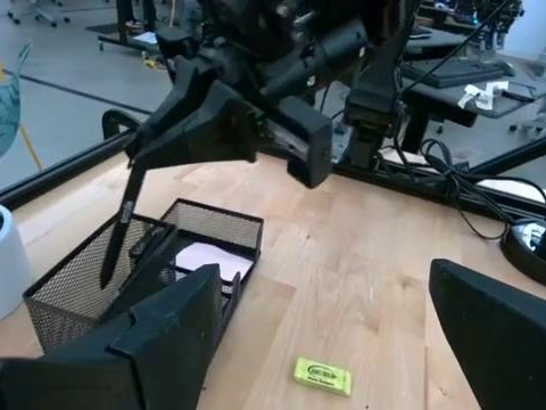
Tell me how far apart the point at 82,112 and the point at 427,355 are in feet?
10.192

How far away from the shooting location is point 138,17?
4.347 meters

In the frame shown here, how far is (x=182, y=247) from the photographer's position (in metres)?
0.431

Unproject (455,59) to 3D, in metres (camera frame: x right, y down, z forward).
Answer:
(0.586, -0.466, 1.153)

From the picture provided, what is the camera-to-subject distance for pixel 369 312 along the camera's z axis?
38.7 centimetres

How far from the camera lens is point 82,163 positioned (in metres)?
0.547

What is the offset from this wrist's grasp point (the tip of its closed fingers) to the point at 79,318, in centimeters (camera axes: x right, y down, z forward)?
(-13.5, 5.0, 12.2)

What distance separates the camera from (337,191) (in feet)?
1.932

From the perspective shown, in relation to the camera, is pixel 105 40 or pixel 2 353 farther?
pixel 105 40

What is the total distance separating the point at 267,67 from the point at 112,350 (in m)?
0.219

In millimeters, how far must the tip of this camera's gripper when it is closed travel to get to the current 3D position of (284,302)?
289

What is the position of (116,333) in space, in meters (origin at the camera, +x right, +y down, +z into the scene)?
(-0.028, 0.023, 0.066)

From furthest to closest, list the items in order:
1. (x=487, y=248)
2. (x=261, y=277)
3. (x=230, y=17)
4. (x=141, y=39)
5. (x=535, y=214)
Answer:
(x=141, y=39) > (x=535, y=214) > (x=487, y=248) > (x=261, y=277) > (x=230, y=17)

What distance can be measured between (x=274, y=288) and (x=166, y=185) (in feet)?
0.806

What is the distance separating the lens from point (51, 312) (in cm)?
23.1

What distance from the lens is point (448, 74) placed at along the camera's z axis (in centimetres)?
99.3

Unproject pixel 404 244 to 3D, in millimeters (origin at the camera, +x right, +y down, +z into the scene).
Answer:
(180, 54, 495)

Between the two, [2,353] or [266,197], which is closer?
[2,353]

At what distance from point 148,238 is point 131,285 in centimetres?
7.1

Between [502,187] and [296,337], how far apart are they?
49.5 cm

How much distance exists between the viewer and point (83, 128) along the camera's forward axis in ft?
8.735

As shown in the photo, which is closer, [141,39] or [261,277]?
[261,277]

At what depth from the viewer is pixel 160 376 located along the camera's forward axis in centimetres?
6.9

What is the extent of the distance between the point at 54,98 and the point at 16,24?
245.5 centimetres

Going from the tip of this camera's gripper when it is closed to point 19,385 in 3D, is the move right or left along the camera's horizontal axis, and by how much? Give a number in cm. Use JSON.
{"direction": "left", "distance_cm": 4.1}

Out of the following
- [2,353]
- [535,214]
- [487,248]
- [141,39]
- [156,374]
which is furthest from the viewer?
[141,39]

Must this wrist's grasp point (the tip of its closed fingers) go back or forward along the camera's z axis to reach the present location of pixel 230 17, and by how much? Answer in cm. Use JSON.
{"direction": "forward", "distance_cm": 11.6}
